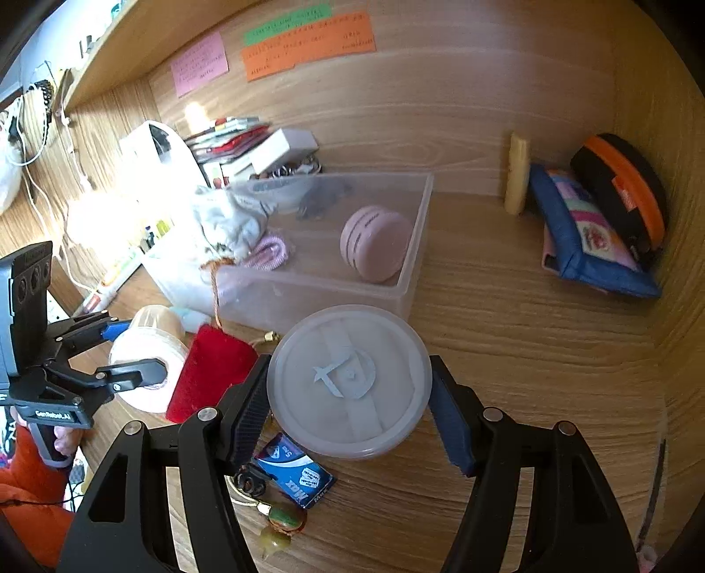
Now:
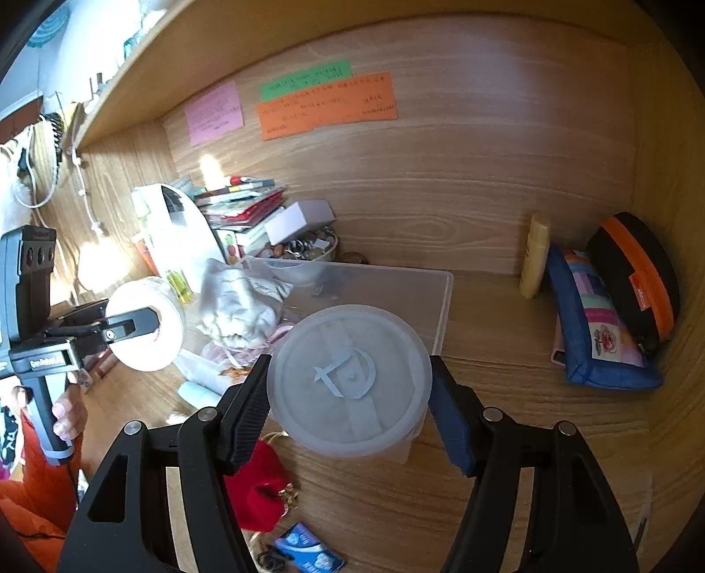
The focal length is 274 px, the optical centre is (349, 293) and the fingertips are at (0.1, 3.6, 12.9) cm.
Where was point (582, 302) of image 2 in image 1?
[568, 205]
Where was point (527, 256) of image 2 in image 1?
[510, 172]
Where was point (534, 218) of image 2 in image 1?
[514, 134]
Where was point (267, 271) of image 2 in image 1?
[252, 194]
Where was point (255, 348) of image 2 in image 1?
[239, 257]
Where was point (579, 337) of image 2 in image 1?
[568, 232]
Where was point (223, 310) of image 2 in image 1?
[207, 221]
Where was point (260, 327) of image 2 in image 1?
[243, 237]
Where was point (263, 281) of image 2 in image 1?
[247, 197]
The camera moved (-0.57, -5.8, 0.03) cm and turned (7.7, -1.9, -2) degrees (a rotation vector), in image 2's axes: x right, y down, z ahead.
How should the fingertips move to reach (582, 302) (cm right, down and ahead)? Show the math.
Match in image 1: (568, 205)
Lens distortion: too large to triangulate
Estimated depth ≈ 18.5 cm
Right of the camera ≈ 21.8 cm
Down from the camera ≈ 0.8 cm
Offset = (right, down, depth) - fingertips = (21.8, 0.8, 18.5) - (0.1, 3.6, 12.9) = (21.7, -2.8, 5.6) cm
Between the fingers? no
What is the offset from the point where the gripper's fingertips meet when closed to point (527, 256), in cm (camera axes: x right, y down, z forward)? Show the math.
Match in image 1: (510, 172)
Lens distortion: too large to triangulate
Estimated depth ≈ 27.4 cm
Right of the camera ≈ 21.3 cm
Down from the camera ≈ -4.4 cm
Offset = (right, down, depth) - fingertips = (21.3, -4.4, 27.4) - (0.1, 3.6, 12.9) = (21.2, -8.0, 14.5) cm
Between the fingers? no
